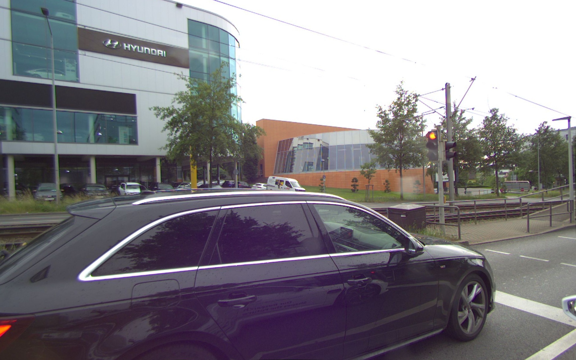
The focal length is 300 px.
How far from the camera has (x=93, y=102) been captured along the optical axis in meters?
28.8

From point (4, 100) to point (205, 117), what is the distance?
18800 millimetres

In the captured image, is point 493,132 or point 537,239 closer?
point 537,239

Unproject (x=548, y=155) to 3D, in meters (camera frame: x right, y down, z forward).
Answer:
(51.12, -5.10, 58.54)

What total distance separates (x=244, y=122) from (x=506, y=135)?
4303 cm

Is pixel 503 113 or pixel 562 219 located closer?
pixel 562 219

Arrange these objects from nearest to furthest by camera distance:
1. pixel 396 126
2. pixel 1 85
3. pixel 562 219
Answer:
1. pixel 562 219
2. pixel 1 85
3. pixel 396 126

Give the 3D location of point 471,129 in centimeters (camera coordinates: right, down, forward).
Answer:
(2600, -728, 4236)

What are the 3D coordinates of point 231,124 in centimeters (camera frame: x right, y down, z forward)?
(-467, -445, 2364)

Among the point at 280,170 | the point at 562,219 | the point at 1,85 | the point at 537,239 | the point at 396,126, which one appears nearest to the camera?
the point at 537,239

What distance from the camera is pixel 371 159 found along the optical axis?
3402cm

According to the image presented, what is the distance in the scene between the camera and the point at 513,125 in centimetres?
4725

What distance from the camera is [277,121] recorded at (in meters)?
65.2

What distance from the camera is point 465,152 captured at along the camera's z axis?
42009mm

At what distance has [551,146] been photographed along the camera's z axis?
192 feet

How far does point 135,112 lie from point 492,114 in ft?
174

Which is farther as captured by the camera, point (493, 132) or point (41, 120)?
point (493, 132)

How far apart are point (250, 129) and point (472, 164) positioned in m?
42.6

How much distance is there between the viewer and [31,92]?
2640cm

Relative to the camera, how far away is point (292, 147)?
6026 centimetres

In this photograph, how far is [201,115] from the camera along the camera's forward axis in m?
23.5

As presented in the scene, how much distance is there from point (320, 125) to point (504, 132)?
37.4 m

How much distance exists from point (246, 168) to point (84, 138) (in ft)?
112
